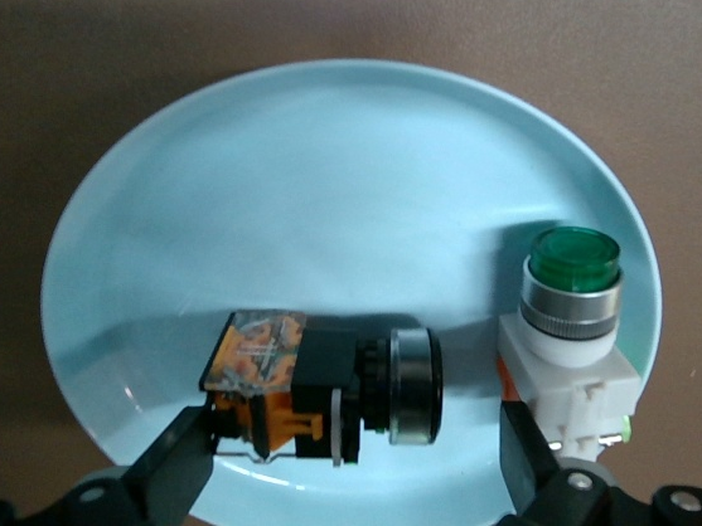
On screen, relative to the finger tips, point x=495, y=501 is lower.
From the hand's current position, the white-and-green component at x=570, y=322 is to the right.
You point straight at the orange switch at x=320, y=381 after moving 9 mm to the left and 23 mm up.
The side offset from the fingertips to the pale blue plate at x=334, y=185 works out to 5 mm to the left.
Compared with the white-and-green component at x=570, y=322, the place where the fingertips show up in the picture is lower.
